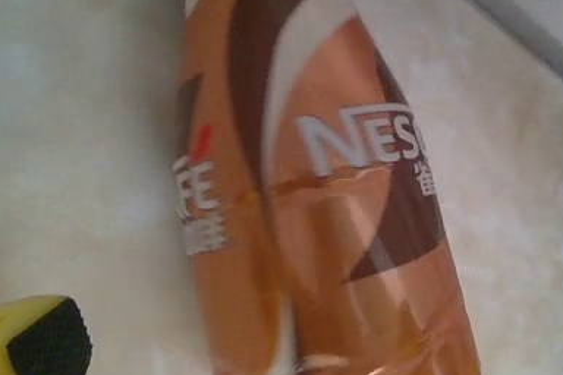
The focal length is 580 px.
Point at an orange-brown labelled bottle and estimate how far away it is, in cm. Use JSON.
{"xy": [339, 333], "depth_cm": 10.9}
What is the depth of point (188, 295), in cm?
14.7
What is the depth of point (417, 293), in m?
0.115
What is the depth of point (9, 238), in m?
0.123
